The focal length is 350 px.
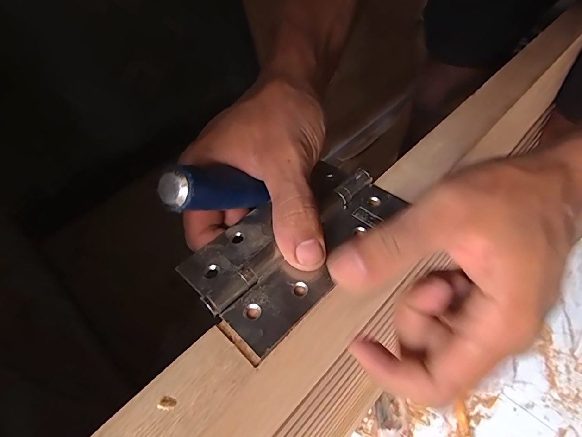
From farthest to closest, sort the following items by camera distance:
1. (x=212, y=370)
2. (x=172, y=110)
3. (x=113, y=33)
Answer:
(x=172, y=110) > (x=113, y=33) > (x=212, y=370)

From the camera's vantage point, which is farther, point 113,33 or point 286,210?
point 113,33

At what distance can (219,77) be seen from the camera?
48.58 inches

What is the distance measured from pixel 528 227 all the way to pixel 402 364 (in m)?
0.083

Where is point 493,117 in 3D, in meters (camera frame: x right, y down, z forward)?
(0.157, -0.078, 0.270)

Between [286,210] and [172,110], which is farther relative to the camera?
[172,110]

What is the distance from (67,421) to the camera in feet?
2.282

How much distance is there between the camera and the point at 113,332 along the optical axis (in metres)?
0.795

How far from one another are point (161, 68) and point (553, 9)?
37.97 inches

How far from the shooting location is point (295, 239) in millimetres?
186

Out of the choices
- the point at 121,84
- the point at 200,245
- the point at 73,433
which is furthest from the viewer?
the point at 121,84

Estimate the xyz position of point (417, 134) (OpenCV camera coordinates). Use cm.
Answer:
(20.4, -13.6, 56.4)

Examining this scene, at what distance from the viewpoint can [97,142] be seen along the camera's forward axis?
0.998 metres

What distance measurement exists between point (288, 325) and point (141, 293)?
778 millimetres

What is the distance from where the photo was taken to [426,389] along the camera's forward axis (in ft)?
0.509

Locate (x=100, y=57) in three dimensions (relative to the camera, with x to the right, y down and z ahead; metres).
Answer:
(-0.470, -0.398, 0.854)

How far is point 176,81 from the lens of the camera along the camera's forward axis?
3.639ft

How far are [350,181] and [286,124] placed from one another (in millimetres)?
56

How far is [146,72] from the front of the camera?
1004 mm

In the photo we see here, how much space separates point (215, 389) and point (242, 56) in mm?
1289

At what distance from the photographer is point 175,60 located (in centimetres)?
106.9

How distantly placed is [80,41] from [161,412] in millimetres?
910
